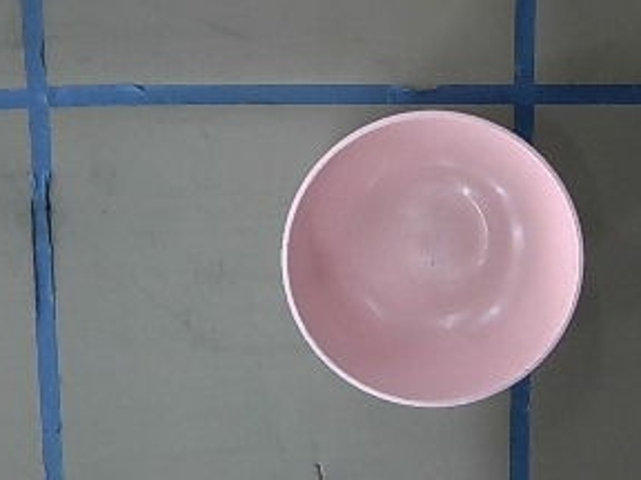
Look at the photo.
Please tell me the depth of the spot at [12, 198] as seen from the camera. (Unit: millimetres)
531

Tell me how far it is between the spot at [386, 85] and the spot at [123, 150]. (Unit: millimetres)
135

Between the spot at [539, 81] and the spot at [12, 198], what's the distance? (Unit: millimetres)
269

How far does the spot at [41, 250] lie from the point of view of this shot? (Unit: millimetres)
535

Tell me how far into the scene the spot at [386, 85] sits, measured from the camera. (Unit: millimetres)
500

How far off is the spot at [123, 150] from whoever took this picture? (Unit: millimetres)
520

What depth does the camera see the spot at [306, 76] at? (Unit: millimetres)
504

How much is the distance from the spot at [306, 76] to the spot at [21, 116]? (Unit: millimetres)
143

